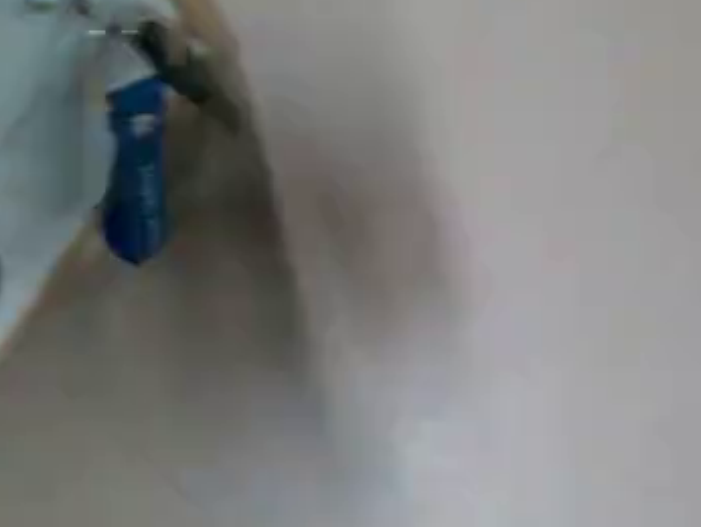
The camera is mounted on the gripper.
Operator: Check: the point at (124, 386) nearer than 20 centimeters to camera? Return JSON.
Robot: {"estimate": false}
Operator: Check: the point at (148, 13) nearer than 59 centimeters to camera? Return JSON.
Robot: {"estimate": true}
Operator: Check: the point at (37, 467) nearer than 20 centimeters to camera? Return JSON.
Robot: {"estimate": false}
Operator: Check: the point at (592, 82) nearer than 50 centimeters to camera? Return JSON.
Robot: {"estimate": true}
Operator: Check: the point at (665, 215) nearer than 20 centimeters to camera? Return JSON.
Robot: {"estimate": false}
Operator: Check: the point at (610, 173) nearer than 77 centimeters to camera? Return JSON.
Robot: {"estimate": true}
